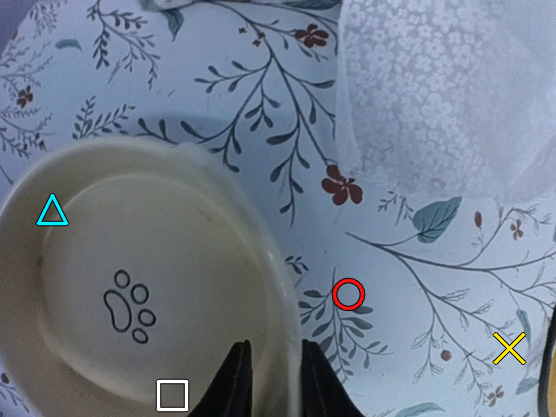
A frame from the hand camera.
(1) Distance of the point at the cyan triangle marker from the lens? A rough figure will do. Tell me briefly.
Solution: Depth: 11 cm.
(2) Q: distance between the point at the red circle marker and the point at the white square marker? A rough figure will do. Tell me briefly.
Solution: 9 cm
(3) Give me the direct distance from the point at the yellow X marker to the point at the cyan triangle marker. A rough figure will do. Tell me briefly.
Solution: Somewhere around 26 cm.
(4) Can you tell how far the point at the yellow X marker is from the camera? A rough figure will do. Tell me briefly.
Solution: Roughly 12 cm from the viewpoint.
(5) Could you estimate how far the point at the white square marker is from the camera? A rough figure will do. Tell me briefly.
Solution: The camera is 11 cm from the point at the white square marker.
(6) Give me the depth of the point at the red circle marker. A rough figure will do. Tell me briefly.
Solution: Looks like 12 cm.
